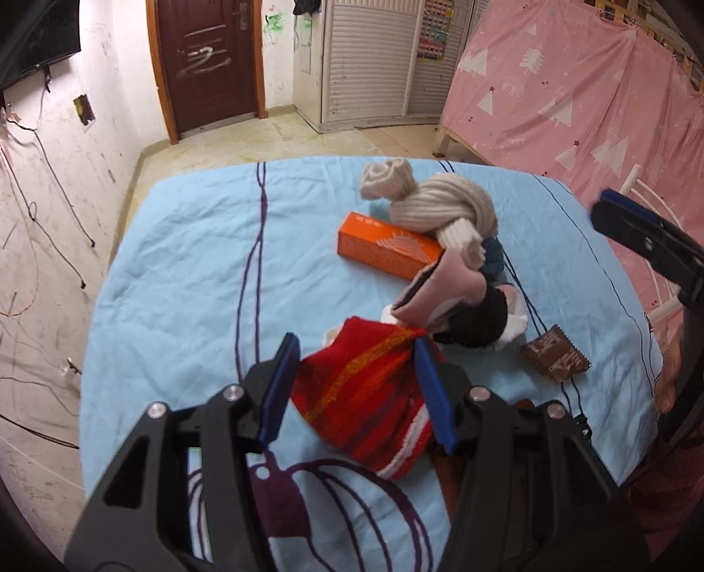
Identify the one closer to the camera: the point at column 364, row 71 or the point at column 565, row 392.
The point at column 565, row 392

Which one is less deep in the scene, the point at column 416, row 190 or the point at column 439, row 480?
The point at column 439, row 480

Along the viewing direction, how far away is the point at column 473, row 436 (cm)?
~6.1 centimetres

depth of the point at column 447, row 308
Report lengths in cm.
~12.6 centimetres

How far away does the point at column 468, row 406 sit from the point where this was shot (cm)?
~7.2 centimetres

